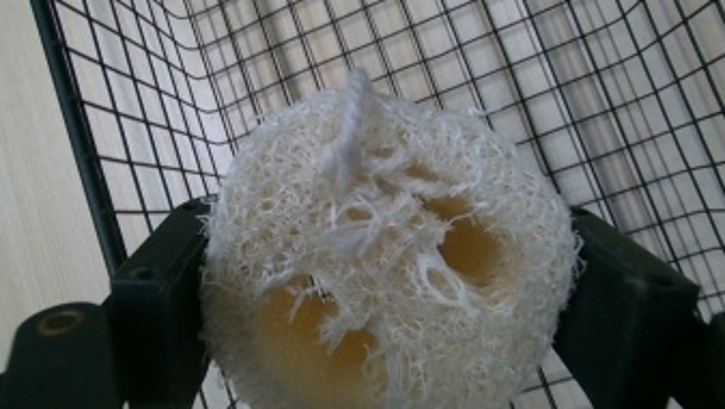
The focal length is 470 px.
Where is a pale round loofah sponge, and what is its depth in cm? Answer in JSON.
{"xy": [392, 248], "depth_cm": 6.2}
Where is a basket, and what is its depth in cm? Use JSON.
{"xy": [594, 33], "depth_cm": 15.6}
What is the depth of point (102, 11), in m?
0.19
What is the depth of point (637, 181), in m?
0.15
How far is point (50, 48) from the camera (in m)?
0.10
